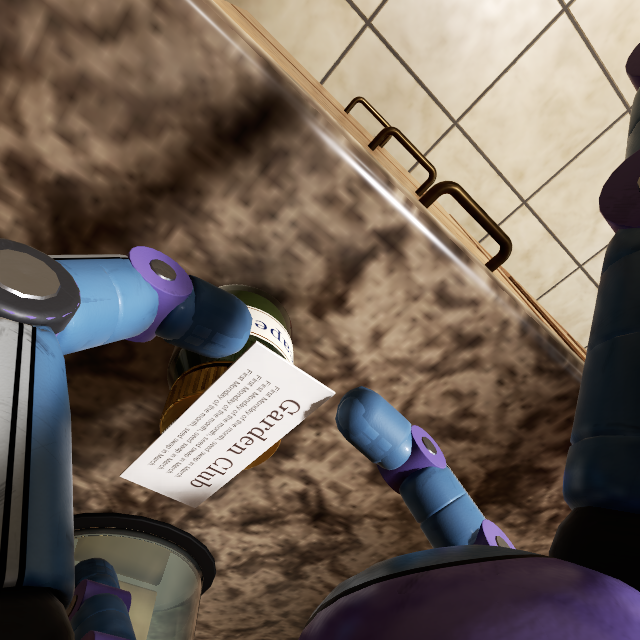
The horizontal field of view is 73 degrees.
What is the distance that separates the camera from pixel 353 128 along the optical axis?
58.4 centimetres

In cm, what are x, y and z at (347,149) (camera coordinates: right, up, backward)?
(1.3, 7.9, -19.9)

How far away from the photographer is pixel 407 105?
3.356ft

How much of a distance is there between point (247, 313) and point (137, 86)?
4.52 inches

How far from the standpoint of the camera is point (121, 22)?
16.5 cm

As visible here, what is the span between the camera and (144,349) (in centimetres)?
25.2

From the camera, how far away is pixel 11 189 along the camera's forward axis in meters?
0.197

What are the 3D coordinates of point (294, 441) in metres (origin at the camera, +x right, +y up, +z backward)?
(-0.018, -0.086, -0.305)

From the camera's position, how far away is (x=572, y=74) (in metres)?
1.007

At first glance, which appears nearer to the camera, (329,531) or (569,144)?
(329,531)

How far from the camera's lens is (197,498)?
0.202m

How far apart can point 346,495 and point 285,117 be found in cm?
27.9

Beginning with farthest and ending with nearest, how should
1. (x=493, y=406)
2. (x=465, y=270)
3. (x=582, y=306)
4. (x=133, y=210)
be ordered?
(x=582, y=306) → (x=493, y=406) → (x=465, y=270) → (x=133, y=210)

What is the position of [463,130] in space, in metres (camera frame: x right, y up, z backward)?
(0.355, 0.469, -1.064)

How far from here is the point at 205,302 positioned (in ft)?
0.412

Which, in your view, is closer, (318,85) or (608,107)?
(318,85)

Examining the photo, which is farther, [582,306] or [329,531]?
[582,306]

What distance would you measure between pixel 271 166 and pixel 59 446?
0.162 meters

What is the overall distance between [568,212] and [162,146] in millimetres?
1284

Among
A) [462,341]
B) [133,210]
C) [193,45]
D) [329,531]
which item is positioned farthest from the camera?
[329,531]

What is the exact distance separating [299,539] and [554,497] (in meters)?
0.220

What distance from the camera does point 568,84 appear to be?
1.018 metres

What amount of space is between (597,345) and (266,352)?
0.111m
